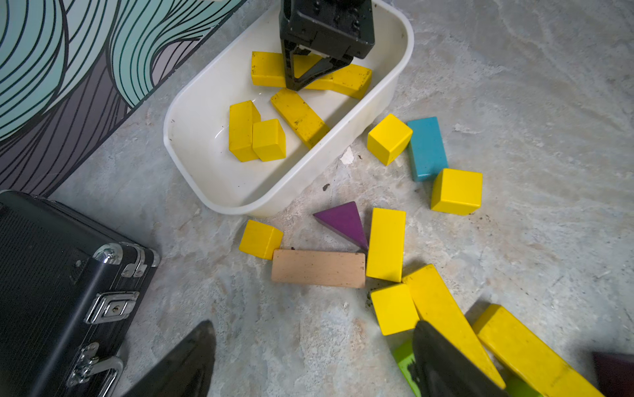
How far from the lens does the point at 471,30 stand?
26.1cm

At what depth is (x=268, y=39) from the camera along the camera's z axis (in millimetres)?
262

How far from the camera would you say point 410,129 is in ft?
0.699

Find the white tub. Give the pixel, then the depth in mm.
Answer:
[206,154], 274 mm

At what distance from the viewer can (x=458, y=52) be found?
0.257m

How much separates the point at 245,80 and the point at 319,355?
292 millimetres

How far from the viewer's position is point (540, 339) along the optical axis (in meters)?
0.162

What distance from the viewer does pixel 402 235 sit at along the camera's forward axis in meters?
0.201

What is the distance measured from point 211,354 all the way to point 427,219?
199mm

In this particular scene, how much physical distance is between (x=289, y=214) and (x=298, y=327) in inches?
4.11

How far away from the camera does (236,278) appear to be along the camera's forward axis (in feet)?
0.779

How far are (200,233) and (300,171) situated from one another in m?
0.153

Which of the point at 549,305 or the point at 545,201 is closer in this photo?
the point at 549,305

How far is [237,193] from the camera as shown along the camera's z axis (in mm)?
263

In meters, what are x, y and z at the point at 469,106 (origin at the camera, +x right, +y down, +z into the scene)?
(0.167, -0.095, 0.237)

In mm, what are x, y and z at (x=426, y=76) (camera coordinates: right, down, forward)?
(131, -137, 257)

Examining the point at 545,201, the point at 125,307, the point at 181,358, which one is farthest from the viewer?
the point at 125,307
